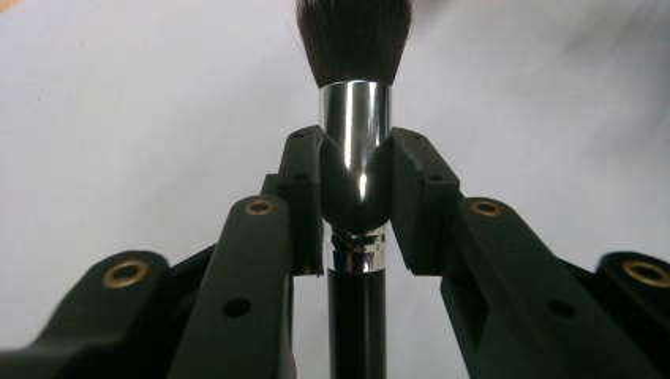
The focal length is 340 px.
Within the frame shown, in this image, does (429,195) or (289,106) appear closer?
(429,195)

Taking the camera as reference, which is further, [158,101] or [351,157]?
[158,101]

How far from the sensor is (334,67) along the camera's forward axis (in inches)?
3.80

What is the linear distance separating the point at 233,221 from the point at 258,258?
0.014 metres

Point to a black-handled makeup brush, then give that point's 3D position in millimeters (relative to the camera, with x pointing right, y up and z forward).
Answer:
[356,125], at (6, 18, 96)

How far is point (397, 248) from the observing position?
8.28 inches

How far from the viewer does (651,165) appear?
0.240 m

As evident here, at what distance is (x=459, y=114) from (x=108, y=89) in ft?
0.834

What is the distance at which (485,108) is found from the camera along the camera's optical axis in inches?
9.92

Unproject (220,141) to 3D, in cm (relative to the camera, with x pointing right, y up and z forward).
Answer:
(-7.8, 3.3, 23.3)

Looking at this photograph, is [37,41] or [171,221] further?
[37,41]

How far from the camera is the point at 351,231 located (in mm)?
95

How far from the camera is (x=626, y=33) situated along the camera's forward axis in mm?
286

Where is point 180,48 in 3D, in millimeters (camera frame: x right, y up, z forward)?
(-118, 109, 261)

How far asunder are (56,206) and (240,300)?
22.3cm

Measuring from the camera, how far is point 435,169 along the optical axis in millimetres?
85

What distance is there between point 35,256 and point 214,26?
200 millimetres

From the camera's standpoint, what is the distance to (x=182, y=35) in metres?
0.266
